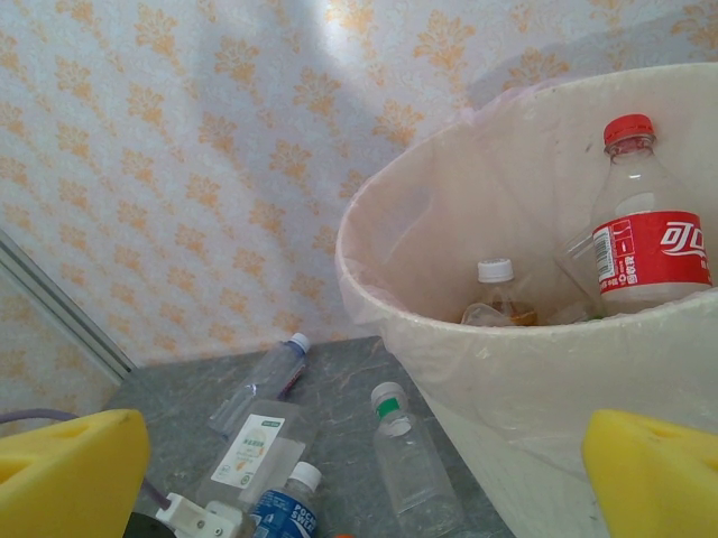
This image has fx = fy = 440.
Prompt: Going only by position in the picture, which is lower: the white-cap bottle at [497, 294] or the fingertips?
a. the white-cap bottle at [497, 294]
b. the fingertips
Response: b

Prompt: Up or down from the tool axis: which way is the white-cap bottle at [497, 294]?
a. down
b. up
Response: a

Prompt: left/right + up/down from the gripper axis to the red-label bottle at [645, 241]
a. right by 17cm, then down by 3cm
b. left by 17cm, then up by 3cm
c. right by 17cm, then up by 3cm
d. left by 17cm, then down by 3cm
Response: a

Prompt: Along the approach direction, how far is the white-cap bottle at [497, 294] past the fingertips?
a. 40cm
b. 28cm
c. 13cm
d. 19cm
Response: b

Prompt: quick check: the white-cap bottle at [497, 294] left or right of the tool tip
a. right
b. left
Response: a

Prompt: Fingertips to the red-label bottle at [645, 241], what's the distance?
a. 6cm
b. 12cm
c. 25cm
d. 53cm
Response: c

